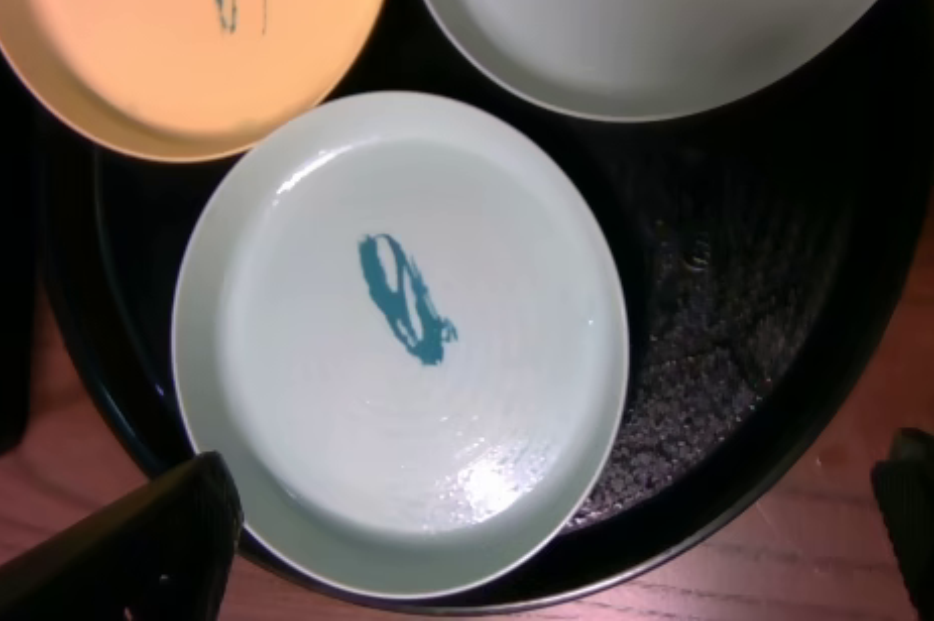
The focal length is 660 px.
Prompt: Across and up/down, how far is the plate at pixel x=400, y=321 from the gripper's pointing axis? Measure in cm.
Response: left by 6 and down by 6

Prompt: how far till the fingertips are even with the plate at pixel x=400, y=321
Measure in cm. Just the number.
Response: 16

